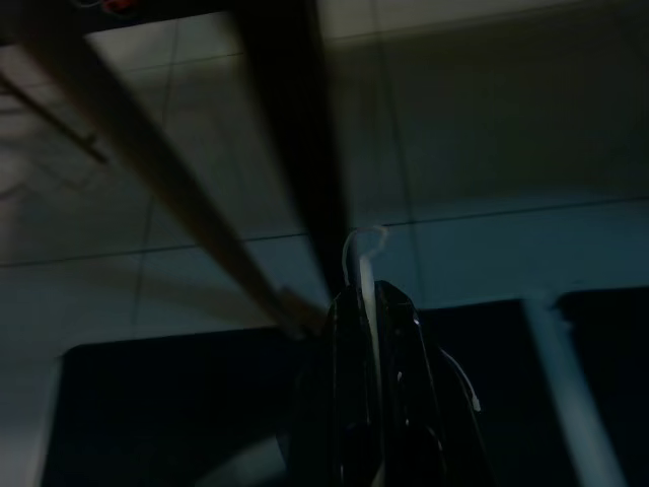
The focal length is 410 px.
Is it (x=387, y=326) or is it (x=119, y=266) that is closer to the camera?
(x=387, y=326)

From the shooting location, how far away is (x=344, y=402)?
71mm

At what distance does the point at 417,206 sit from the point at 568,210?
0.306 meters

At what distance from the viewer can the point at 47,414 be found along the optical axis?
0.778 m

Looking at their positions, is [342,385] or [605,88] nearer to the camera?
[342,385]

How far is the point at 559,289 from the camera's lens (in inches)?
29.51

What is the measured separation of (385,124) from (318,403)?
946 mm

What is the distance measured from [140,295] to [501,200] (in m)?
0.784

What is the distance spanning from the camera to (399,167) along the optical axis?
2.953 feet

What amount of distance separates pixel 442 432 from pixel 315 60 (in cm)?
18.1

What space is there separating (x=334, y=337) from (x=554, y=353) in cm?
72.6

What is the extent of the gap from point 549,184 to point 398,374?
2.983ft

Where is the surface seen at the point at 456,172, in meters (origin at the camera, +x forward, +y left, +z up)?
(0.879, -0.279, 0.149)

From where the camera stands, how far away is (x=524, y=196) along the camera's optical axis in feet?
2.770

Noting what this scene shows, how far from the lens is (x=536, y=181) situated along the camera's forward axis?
2.801 feet

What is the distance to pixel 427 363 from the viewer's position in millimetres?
77

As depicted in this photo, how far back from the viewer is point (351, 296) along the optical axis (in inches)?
3.86

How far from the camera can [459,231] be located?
32.66 inches

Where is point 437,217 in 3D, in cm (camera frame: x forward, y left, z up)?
(84.5, -22.8, 5.1)

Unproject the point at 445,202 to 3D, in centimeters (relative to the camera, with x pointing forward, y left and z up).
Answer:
(85.5, -24.8, 8.4)
